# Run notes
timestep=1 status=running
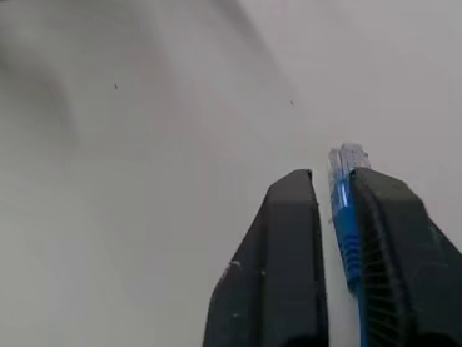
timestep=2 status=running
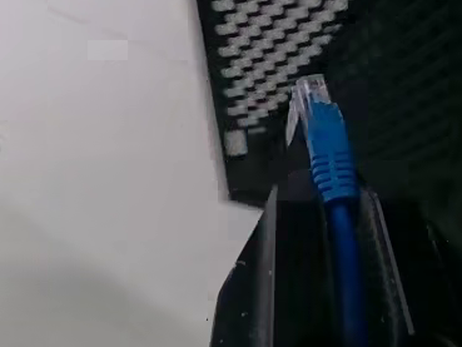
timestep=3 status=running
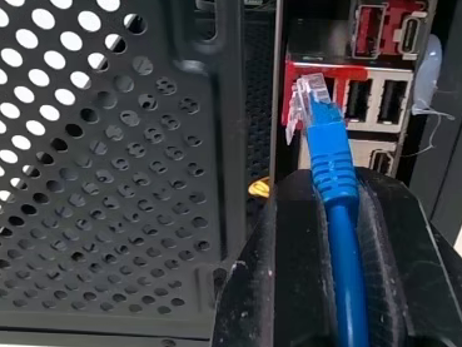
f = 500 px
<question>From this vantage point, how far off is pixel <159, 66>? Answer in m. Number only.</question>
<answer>0.127</answer>
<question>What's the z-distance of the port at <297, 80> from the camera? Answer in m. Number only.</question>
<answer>0.125</answer>
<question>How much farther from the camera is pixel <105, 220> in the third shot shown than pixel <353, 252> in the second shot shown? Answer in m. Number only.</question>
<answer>0.092</answer>
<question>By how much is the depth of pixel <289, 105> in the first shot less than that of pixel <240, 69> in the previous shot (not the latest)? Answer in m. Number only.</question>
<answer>0.066</answer>
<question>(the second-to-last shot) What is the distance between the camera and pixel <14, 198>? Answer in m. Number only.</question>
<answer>0.306</answer>
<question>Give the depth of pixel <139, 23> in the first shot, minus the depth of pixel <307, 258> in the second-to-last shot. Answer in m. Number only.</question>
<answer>0.110</answer>
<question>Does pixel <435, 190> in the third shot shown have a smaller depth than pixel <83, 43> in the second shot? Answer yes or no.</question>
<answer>Yes.</answer>
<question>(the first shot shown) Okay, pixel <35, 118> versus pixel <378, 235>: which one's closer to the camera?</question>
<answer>pixel <378, 235></answer>
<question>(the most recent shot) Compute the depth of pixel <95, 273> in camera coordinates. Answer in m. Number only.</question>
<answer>0.184</answer>
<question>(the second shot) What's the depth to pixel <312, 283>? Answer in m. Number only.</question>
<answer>0.064</answer>
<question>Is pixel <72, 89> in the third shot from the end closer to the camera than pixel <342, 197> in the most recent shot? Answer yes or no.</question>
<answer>No.</answer>
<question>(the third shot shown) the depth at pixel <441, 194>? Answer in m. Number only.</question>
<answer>0.145</answer>
